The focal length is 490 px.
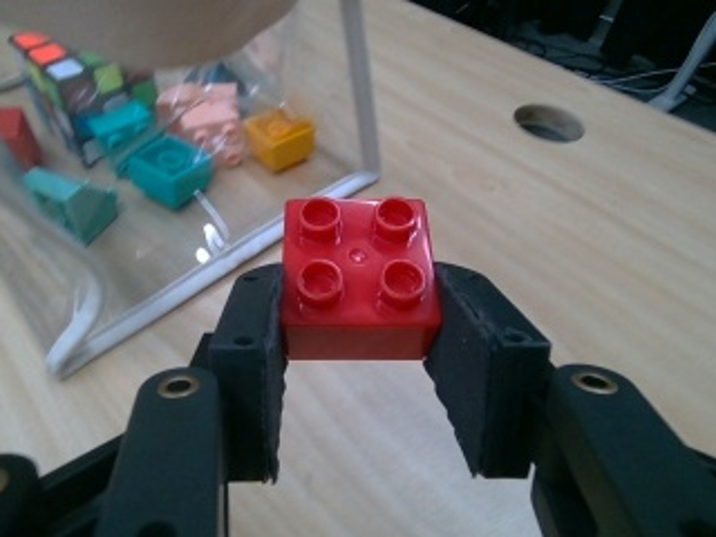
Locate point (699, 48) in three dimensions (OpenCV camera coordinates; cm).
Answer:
(106.1, -69.0, 161.3)

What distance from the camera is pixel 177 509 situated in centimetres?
4.6

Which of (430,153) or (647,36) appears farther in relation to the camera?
(647,36)

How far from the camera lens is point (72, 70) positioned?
0.789ft

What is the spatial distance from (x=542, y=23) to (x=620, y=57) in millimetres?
347

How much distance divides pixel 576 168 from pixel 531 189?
43 millimetres

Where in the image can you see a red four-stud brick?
[359, 278]

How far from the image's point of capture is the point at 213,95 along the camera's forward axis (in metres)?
0.282

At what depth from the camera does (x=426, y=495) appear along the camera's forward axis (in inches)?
7.10

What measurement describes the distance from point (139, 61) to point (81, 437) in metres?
0.142

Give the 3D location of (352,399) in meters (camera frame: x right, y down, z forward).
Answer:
(-0.003, 0.054, 0.202)

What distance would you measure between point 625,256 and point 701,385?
3.06 inches

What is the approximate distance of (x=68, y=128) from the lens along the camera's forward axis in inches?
10.18

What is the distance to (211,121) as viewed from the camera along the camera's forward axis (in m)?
0.266

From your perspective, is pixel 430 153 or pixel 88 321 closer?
pixel 88 321

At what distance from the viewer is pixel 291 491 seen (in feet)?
0.574

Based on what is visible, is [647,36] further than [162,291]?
Yes

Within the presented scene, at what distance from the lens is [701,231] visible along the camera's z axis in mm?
298
